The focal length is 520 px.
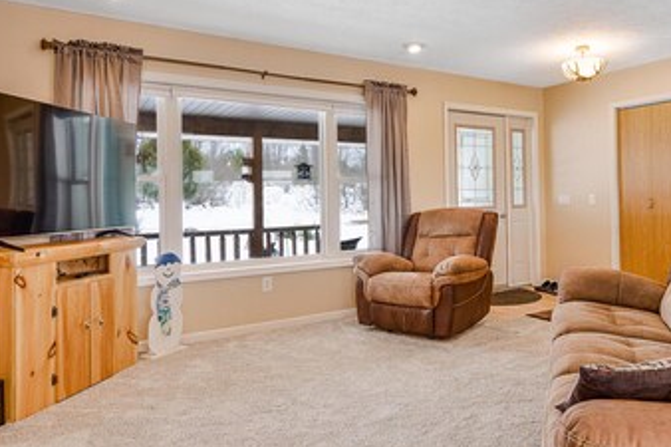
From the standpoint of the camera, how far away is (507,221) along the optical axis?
234 inches

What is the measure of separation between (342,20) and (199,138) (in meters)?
1.59

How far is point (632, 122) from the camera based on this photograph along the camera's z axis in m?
4.96

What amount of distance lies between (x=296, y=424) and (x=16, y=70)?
119 inches

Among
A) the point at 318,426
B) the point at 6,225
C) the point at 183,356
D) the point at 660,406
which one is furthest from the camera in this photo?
the point at 183,356

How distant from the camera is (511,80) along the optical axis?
569cm

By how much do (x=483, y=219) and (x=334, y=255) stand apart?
142 cm

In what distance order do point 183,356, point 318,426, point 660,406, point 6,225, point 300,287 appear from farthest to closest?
point 300,287
point 183,356
point 6,225
point 318,426
point 660,406

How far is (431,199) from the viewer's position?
5398 millimetres

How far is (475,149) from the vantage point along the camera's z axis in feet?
19.0

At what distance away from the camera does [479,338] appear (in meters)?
3.96

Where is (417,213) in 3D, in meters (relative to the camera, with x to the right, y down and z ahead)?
(0.84, -0.11, 5.00)

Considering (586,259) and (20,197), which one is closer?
(20,197)

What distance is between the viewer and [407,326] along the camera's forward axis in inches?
160

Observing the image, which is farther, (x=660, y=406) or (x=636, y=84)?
(x=636, y=84)

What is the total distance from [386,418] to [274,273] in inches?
86.6

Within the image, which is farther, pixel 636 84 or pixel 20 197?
pixel 636 84

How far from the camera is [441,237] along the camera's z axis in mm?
4738

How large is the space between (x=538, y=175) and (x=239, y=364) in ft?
13.8

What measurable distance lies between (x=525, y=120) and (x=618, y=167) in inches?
51.3

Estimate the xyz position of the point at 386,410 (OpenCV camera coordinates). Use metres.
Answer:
(0.29, 0.96, 2.75)

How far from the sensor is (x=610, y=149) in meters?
5.17

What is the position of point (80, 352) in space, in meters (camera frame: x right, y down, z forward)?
(-1.42, 0.73, 3.34)
